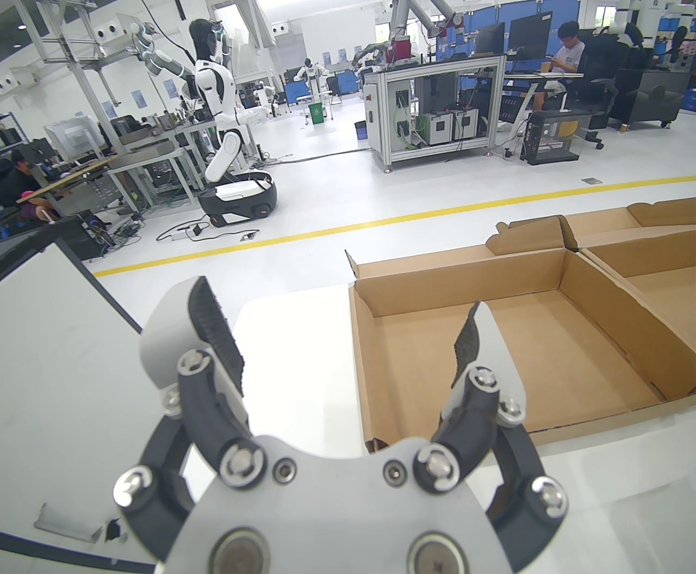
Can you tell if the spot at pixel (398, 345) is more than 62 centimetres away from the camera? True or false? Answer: False
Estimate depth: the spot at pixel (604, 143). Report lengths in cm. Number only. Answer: 259.9
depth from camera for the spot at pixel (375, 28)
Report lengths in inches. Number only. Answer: 174.4
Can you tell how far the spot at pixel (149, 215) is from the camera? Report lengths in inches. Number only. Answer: 124.0
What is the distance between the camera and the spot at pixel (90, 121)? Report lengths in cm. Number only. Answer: 280.1
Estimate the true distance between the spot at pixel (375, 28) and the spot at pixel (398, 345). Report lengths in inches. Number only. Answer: 249.7
